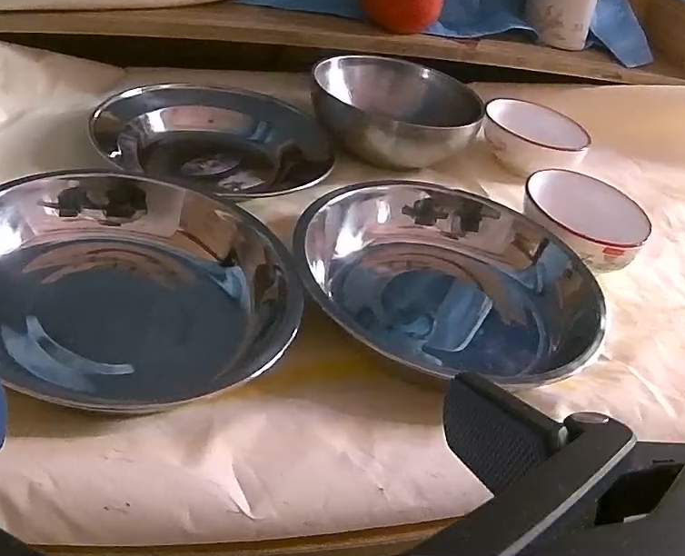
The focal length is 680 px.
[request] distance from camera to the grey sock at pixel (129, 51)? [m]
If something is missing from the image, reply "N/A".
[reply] N/A
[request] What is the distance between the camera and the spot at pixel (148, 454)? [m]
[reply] 0.230
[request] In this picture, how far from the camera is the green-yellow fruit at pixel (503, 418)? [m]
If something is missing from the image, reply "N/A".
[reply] N/A
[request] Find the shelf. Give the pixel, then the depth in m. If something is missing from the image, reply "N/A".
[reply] (309, 31), 0.492 metres
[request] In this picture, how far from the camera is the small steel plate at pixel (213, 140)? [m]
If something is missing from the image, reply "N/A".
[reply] 0.458
